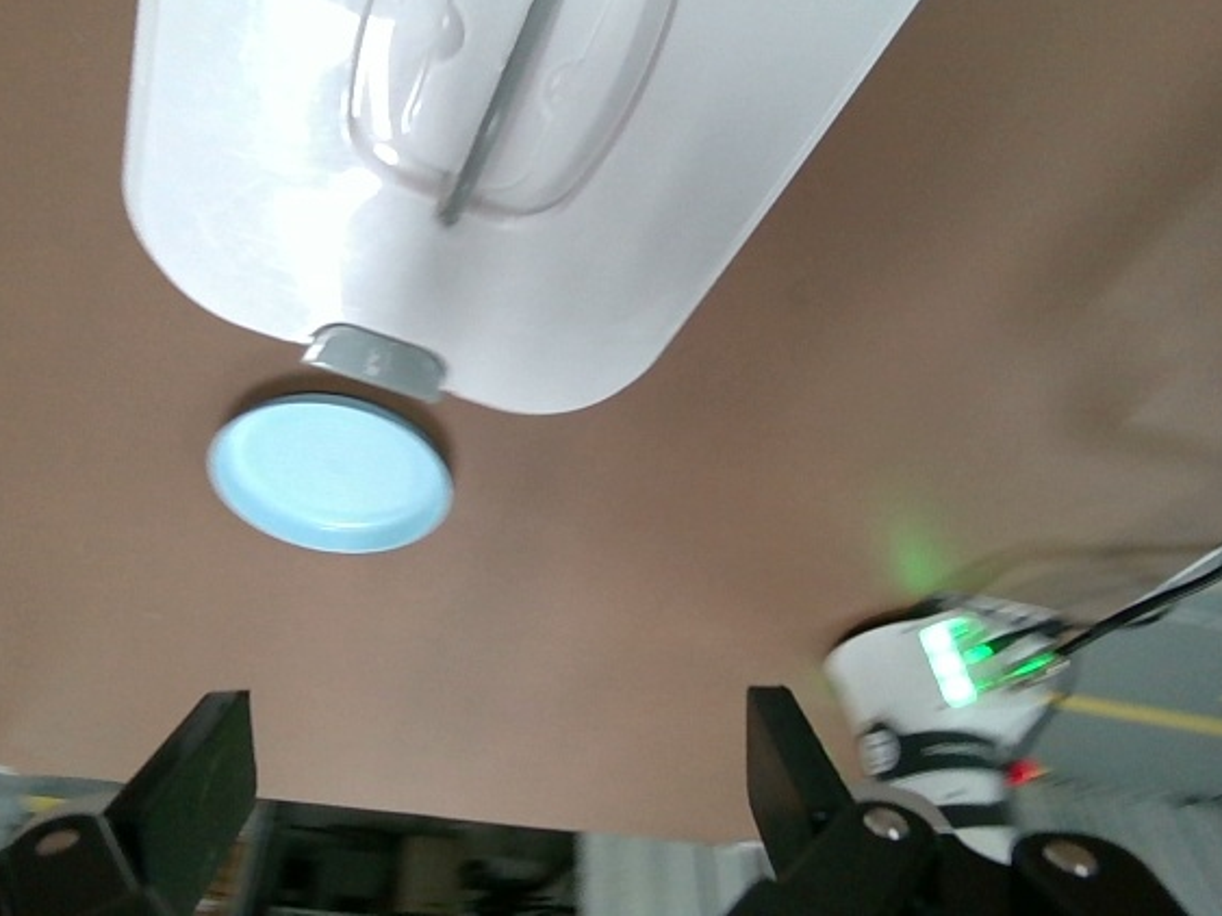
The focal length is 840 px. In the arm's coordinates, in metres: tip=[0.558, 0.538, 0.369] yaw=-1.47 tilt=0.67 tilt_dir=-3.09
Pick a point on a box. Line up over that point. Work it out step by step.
Box: at (508, 94)
Going straight down, the gripper lands at: (541, 152)
Error right in the image ≈ -0.012 m
Error up in the image ≈ 0.023 m
Image right, in the arm's axes = (cos(yaw), sin(yaw)) = (cos(-1.47), sin(-1.47)) = (0.101, -0.995)
Image up, in the arm's axes = (-sin(yaw), cos(yaw)) = (0.995, 0.101)
Move = error right · image right + error up · image up = -0.012 · (0.101, -0.995) + 0.023 · (0.995, 0.101) = (0.022, 0.014) m
Goal = tip + move = (0.558, 0.538) + (0.022, 0.014) = (0.580, 0.552) m
Distance to move = √(0.022² + 0.014²) = 0.026 m
Lined up before the move (within 0.02 m)? 0.026 ≥ 0.02, so no
